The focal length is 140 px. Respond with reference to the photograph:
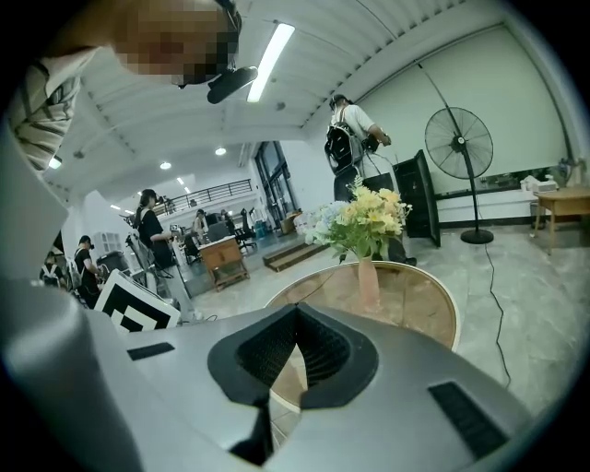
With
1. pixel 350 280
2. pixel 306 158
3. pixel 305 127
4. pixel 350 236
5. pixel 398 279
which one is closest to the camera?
pixel 350 236

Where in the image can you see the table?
[419,303]

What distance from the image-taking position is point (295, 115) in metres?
2.448

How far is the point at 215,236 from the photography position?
2.367 m

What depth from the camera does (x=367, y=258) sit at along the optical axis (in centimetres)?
36.0

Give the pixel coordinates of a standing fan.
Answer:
(459, 142)

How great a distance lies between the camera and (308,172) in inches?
139.49

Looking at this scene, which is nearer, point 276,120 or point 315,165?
point 276,120

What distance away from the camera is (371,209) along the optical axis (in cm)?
25.1

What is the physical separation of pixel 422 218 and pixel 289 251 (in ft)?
7.007

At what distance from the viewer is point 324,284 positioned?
63.0 cm

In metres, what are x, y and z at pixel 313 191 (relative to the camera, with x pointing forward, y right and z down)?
(3.630, 0.475, -1.194)

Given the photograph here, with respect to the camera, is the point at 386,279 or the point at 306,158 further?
the point at 306,158

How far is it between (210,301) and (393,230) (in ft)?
7.234

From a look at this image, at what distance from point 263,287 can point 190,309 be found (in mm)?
922

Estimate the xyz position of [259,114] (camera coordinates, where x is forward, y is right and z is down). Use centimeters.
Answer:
(211.9, -70.0, -230.8)

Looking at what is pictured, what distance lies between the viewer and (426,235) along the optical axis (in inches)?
56.45

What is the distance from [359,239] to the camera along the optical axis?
0.924ft

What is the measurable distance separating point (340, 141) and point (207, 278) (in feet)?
8.966
